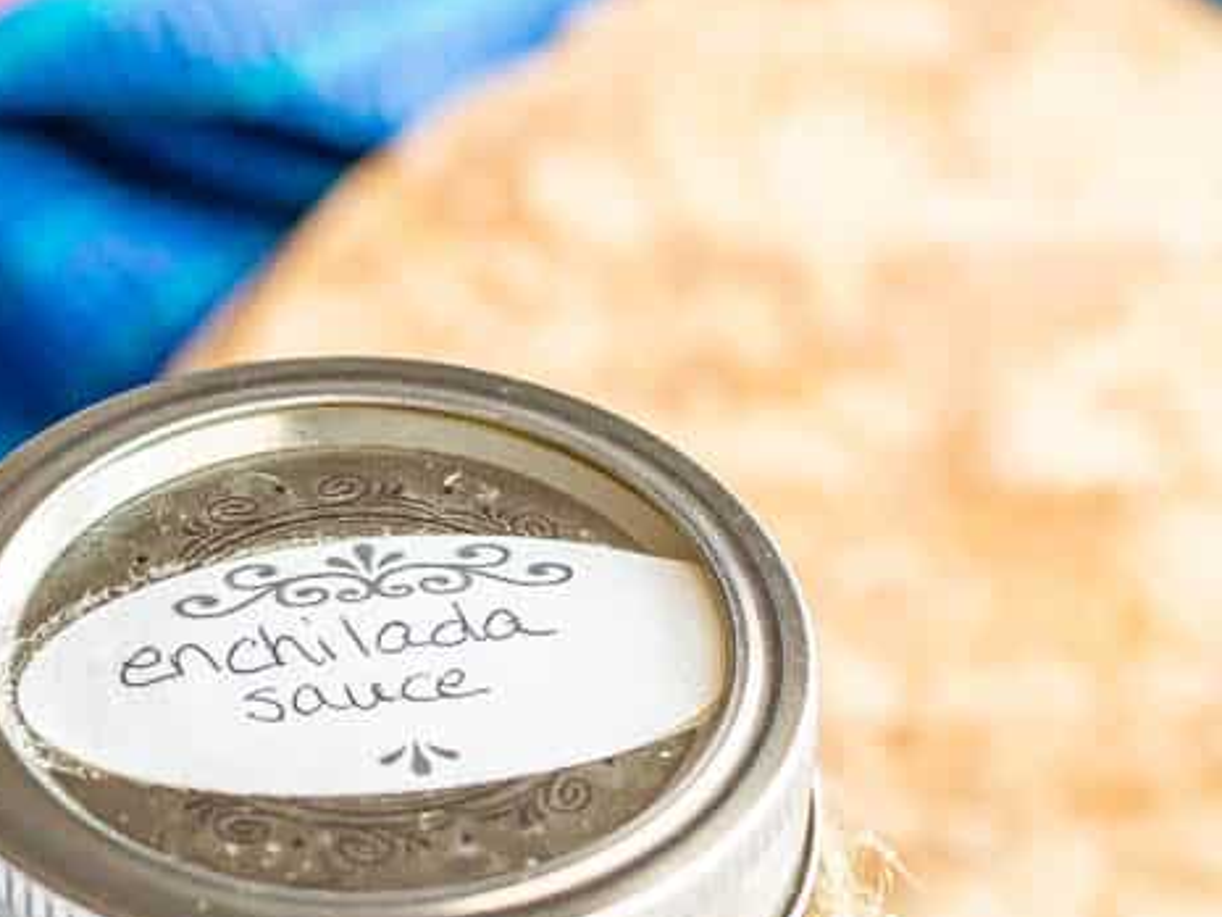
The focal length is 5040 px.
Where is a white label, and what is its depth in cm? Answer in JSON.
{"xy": [382, 668], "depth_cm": 38.9}
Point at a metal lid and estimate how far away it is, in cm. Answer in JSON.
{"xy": [358, 744], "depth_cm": 38.2}
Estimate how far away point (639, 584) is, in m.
0.40
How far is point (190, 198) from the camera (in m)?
0.64
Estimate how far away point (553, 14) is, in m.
0.66
